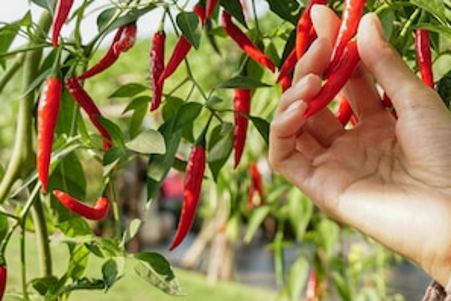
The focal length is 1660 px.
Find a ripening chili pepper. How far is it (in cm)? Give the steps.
Position in the image: (47, 126)
Endpoints: (43, 190), (52, 76)
Apparent span = √((52 − 43)² + (190 − 76)²) = 114 px
True span ≈ 6.7 cm
Depth = focal length × true span ÷ apparent span = 1660 × 6.7 ÷ 114 = 97.6 cm
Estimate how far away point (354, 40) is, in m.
0.905
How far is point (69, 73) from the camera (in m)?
0.992
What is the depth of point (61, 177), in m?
1.054
